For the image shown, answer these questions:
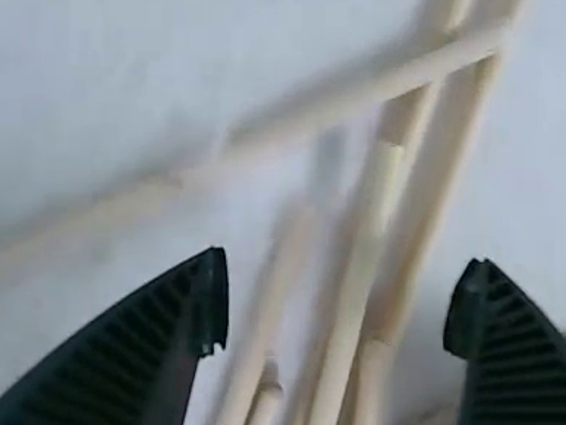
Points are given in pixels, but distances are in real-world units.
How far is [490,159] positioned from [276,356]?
6.7 cm

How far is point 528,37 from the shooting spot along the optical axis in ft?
0.50

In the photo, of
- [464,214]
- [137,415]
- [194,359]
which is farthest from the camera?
[464,214]

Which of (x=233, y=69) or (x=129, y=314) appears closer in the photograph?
(x=129, y=314)

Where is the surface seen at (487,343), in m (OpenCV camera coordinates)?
(0.031, 0.020, 0.104)

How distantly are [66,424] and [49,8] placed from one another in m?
0.09

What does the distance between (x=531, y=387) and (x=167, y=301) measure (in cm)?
6.0

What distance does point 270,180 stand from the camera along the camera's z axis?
149 millimetres

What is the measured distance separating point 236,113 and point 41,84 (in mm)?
42

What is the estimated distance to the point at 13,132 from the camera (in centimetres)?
13.9

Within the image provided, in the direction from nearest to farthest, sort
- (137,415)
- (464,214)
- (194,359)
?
1. (137,415)
2. (194,359)
3. (464,214)

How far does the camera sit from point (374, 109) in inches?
5.90

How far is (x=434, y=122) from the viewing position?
152mm

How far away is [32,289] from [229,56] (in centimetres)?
6.7

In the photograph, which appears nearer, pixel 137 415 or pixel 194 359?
pixel 137 415

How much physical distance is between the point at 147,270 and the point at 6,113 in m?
0.05

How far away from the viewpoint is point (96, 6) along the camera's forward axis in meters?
0.14

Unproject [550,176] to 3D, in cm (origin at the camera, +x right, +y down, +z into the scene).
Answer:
(6.2, -0.8, 15.8)

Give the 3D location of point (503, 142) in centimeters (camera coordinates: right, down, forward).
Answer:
(5.0, -1.6, 15.5)

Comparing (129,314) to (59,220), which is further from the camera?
(59,220)

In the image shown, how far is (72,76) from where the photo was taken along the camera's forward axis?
0.14m

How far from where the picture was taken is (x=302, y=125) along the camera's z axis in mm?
148

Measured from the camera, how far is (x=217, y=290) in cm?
12.7
